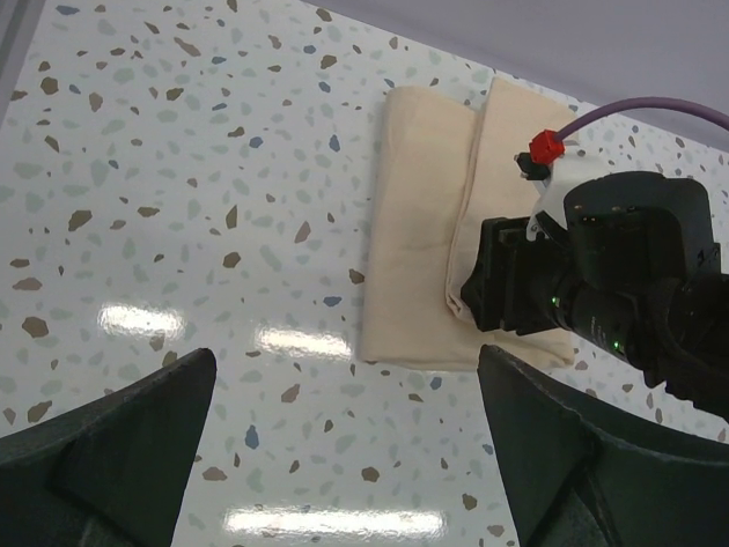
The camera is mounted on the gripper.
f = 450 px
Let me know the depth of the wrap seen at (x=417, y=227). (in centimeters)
49.1 centimeters
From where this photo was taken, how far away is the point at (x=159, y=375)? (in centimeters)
11.6 centimeters
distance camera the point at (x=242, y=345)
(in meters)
0.437 meters
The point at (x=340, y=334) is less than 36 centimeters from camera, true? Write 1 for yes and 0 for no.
0
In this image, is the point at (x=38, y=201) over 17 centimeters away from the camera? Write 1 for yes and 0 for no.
1
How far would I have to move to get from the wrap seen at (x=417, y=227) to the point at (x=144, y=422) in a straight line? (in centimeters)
41.4 centimeters
